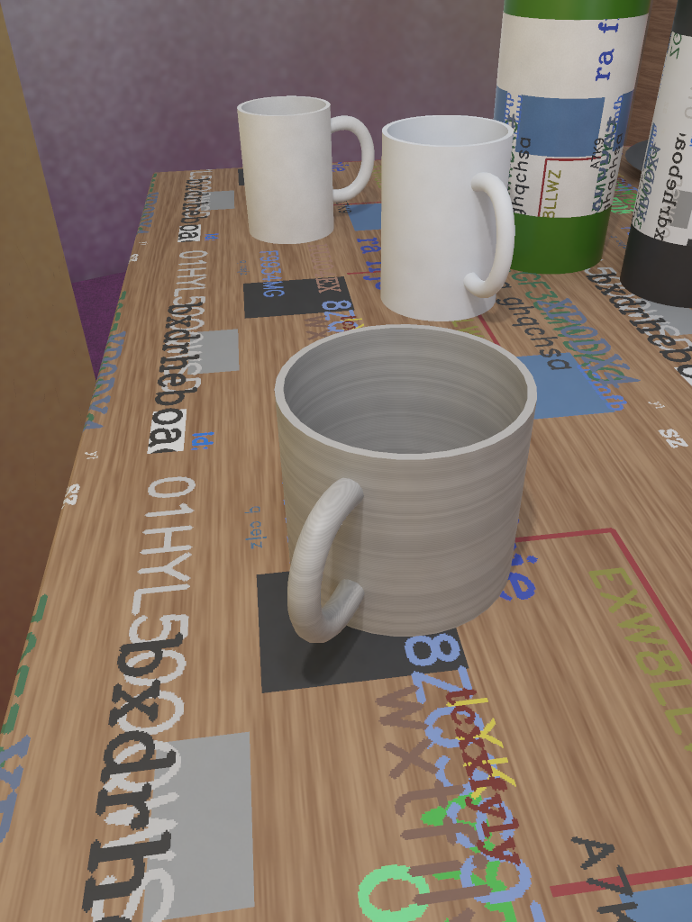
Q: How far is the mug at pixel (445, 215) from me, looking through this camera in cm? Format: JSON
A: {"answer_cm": 43}
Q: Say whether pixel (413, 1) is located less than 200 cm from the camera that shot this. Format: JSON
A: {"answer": false}
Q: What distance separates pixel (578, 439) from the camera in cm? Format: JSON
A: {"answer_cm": 37}
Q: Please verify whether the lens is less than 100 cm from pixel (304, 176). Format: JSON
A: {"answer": true}
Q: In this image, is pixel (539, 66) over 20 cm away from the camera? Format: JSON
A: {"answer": true}
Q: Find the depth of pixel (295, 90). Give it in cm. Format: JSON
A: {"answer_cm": 288}
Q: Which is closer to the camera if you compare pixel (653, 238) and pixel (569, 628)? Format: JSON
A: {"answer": "pixel (569, 628)"}
